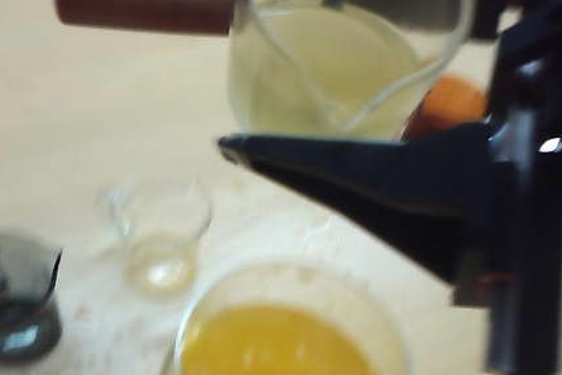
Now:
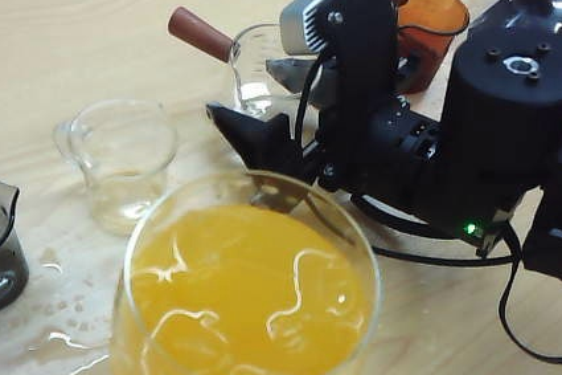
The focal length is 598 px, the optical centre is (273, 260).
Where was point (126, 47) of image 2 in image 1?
[166, 121]
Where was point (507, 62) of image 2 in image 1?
moved
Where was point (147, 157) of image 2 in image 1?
[180, 222]
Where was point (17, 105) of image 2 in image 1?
[63, 171]
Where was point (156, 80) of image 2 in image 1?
[192, 152]
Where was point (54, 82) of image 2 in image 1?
[98, 151]
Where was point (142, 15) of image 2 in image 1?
[182, 93]
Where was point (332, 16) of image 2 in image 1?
moved
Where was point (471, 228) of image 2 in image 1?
moved
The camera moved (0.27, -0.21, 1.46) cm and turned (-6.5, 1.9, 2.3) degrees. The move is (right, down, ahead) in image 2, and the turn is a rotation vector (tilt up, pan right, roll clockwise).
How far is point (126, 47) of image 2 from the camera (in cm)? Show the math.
In image 1: (166, 121)
Lens distortion: small
Without the rotation = (166, 121) rotated by (6.5, -1.9, -2.3) degrees = (134, 51)
Shift in x = 134 - 126 = 8 px, too small to triangulate
Depth by eye: about 46.5 cm
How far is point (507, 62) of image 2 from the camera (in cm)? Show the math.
In image 1: it moved, so can't triangulate
Depth by eye: about 27.0 cm
